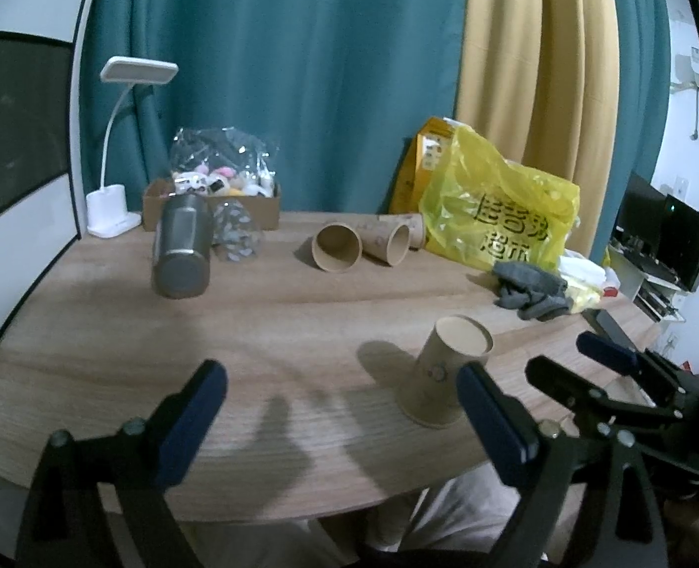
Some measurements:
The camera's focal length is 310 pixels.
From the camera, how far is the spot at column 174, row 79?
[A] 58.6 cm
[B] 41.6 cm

[B] 41.6 cm

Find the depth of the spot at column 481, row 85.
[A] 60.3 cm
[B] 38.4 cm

[A] 60.3 cm

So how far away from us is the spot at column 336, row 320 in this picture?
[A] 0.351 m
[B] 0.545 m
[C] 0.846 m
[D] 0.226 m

[A] 0.351 m

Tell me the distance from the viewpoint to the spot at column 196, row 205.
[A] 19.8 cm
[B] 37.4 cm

[B] 37.4 cm

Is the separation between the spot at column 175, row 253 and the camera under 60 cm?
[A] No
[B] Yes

[B] Yes

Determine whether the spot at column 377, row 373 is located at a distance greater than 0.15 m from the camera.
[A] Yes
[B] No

[A] Yes

